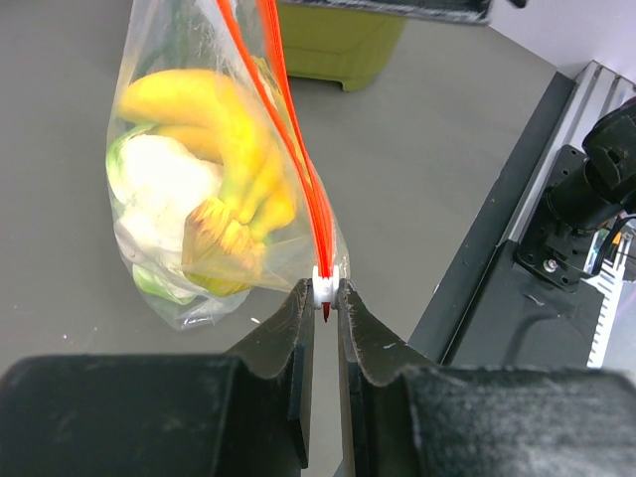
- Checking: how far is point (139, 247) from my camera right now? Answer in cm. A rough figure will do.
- It's 24 cm away.
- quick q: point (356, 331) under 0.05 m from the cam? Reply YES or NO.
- NO
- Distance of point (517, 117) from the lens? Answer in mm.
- It's about 502 mm away.
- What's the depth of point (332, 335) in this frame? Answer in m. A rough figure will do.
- Looks like 0.33 m.
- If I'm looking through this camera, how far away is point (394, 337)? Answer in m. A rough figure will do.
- Somewhere near 0.09 m.
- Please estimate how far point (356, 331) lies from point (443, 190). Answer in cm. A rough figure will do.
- Roughly 36 cm in a straight line.
